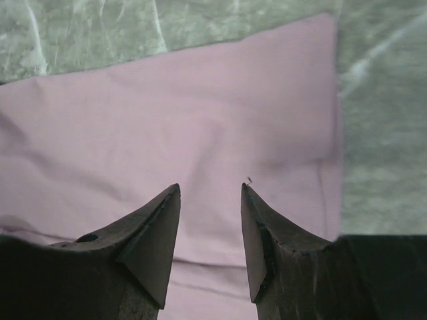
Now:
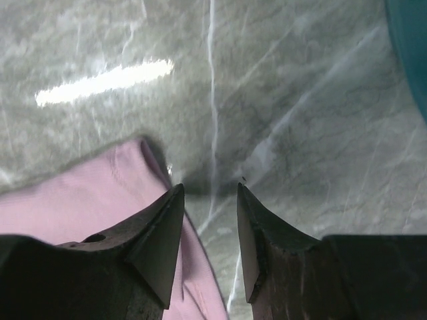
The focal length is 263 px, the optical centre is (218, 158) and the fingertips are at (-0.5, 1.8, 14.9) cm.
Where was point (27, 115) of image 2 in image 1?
[202, 11]
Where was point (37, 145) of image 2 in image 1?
[199, 34]
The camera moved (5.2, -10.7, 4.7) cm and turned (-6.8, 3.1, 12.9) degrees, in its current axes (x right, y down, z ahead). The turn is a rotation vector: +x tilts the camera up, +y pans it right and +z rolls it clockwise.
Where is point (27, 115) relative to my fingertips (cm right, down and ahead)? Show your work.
Match in image 1: (202, 11)
Lens distortion: small
With the camera's turn undone = (202, 11) rotated by (6.8, -3.1, -12.9) degrees = (147, -25)
Disparity in y = -25 - 115 = -140 px
Pixels from centre = -25 - 158 = -183 px
Depth = (focal length * move down - pixels from centre * move ahead) / disparity = (263 * (-10.7) - (-183) * 4.7) / (-140) = (-2814.1 - (-860.1)) / (-140) = -1954 / (-140) = 14.0 cm
Right of the camera = (x - centre x) * depth / focal length = (27 - 218) * 14.0 / 263 = -10.2 cm
Down from the camera = (y - centre y) * depth / focal length = (115 - 158) * 14.0 / 263 = -2.3 cm
From the fingertips = (right, down, depth) - fingertips = (-10.2, -2.3, 14.0) - (-0.5, 1.8, 14.9) = (-9.7, -4.1, -0.9) cm
Would the fingertips close on that exact spot? no
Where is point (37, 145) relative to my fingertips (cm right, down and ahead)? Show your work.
Match in image 1: (199, 34)
Lens distortion: small
With the camera's turn undone = (199, 34) rotated by (6.8, -3.1, -12.9) degrees = (150, 2)
Disparity in y = 2 - 145 = -143 px
Pixels from centre = 2 - 158 = -156 px
Depth = (focal length * move down - pixels from centre * move ahead) / disparity = (263 * (-10.7) - (-156) * 4.7) / (-143) = (-2814.1 - (-733.2)) / (-143) = -2080.9 / (-143) = 14.6 cm
Right of the camera = (x - centre x) * depth / focal length = (37 - 218) * 14.6 / 263 = -10.0 cm
Down from the camera = (y - centre y) * depth / focal length = (145 - 158) * 14.6 / 263 = -0.7 cm
From the fingertips = (right, down, depth) - fingertips = (-10.0, -0.7, 14.6) - (-0.5, 1.8, 14.9) = (-9.5, -2.5, -0.3) cm
Would the fingertips close on that exact spot? no
